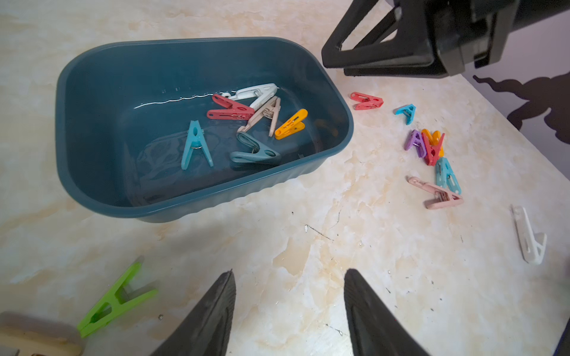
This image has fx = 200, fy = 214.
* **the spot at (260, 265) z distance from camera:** 0.191 metres
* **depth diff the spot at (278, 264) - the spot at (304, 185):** -0.045 metres
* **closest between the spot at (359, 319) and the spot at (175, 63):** The spot at (359, 319)
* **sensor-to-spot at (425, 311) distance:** 0.209 metres
